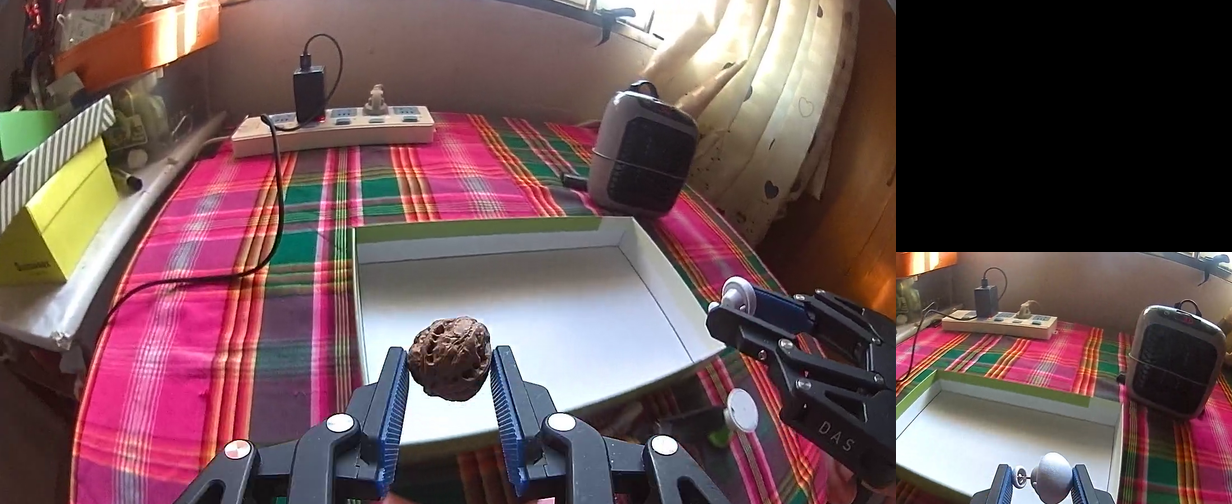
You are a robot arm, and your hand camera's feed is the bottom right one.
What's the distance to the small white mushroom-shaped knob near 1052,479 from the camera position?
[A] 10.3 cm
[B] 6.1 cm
A
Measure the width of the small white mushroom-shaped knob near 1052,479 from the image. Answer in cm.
2.0 cm
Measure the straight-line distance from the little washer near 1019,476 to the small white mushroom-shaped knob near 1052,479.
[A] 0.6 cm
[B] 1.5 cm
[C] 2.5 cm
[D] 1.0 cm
C
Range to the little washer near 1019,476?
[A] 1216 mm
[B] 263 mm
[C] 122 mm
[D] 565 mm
C
